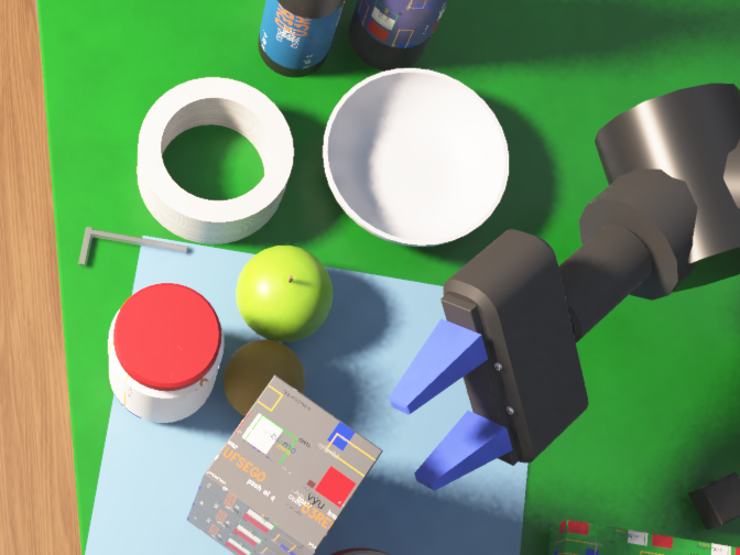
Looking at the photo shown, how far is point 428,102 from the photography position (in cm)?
103.4

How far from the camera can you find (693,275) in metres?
0.910

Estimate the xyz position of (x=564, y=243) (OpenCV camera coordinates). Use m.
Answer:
(0.142, -0.025, 1.037)

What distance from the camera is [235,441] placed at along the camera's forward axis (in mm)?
753

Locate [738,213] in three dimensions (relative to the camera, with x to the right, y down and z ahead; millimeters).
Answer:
(224, -39, 867)

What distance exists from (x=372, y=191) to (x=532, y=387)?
0.827 feet

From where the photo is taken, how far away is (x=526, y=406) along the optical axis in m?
0.823

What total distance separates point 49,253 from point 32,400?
171mm

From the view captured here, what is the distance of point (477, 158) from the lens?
102.9cm

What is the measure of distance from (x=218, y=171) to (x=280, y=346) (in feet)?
0.498

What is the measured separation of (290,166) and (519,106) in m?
0.200

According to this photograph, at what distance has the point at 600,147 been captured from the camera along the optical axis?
3.042 feet

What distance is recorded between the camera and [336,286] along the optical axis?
3.269 ft

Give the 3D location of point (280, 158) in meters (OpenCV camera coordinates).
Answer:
(-0.062, -0.082, 0.967)

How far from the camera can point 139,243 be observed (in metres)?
0.977

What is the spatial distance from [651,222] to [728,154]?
0.070 metres

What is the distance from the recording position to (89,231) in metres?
0.972

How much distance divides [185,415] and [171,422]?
0.49 inches
